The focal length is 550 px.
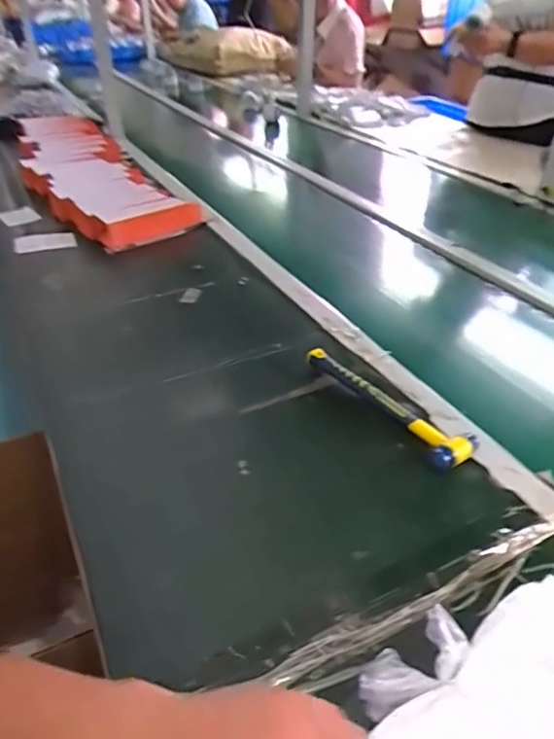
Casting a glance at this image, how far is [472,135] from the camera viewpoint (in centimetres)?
178.2

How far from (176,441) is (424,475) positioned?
0.372m

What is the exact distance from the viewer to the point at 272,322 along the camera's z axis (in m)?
0.814

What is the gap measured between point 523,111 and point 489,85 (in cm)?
19.0

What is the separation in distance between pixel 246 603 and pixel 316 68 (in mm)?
1998

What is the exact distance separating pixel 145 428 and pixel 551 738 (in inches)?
23.24

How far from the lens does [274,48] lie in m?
2.547

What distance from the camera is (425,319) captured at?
6.802ft

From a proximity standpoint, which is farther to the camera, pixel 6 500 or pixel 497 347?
pixel 497 347

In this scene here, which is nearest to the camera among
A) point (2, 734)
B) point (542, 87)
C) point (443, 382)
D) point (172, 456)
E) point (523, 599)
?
point (2, 734)

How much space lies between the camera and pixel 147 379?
752mm

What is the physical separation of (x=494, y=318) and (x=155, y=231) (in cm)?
142.0

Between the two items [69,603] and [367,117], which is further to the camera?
[367,117]

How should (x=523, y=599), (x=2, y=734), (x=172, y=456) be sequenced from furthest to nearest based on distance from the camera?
(x=172, y=456)
(x=523, y=599)
(x=2, y=734)

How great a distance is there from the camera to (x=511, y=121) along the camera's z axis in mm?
1633

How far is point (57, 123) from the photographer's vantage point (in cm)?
174.8

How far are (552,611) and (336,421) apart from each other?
1.029 ft

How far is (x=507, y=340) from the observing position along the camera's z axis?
2.078m

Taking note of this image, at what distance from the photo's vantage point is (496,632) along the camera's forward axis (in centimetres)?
38.1

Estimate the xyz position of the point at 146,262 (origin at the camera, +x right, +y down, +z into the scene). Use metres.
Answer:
(-0.258, -0.212, 1.092)

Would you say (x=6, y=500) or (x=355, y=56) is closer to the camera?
(x=6, y=500)

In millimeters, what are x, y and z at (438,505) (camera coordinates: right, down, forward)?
(161, 135, 551)

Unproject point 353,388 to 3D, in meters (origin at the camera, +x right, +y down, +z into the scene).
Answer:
(0.095, 0.023, 0.686)
